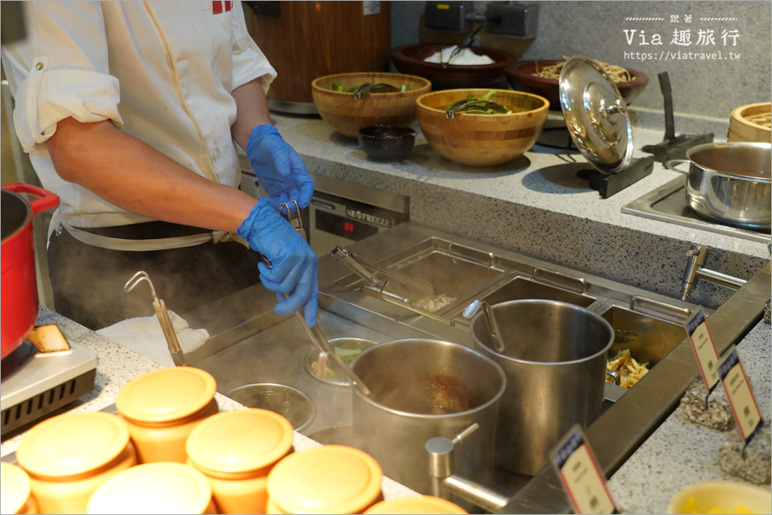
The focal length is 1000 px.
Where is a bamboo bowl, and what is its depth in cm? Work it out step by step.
Pixel: (482, 127)
Edge pixels: (421, 127), (543, 125)
Size in pixels = √((543 - 421)² + (127 - 125)²) = 122 px
Real size ≈ 23.6 cm
Depth = focal length × real size / size in pixels = 1000 × 23.6 / 122 = 193.4 cm
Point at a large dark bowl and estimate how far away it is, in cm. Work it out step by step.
Pixel: (552, 86)
Edge pixels: (504, 73), (643, 89)
Size in pixels = √((643 - 504)² + (89 - 73)²) = 140 px
Real size ≈ 29.1 cm
Depth = focal length × real size / size in pixels = 1000 × 29.1 / 140 = 207.9 cm
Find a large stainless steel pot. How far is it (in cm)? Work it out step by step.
Pixel: (543, 374)
Edge pixels: (528, 473), (556, 302)
Size in pixels = √((556 - 528)² + (473 - 302)²) = 173 px
Real size ≈ 22.3 cm
Depth = focal length × real size / size in pixels = 1000 × 22.3 / 173 = 128.9 cm
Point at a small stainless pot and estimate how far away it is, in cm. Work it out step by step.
Pixel: (427, 407)
Edge pixels: (351, 367), (495, 435)
Size in pixels = √((495 - 351)² + (435 - 367)²) = 159 px
Real size ≈ 19.5 cm
Depth = focal length × real size / size in pixels = 1000 × 19.5 / 159 = 122.6 cm
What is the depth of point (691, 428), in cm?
121.7
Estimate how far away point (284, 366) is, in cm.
152.7
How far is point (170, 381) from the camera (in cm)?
113.7
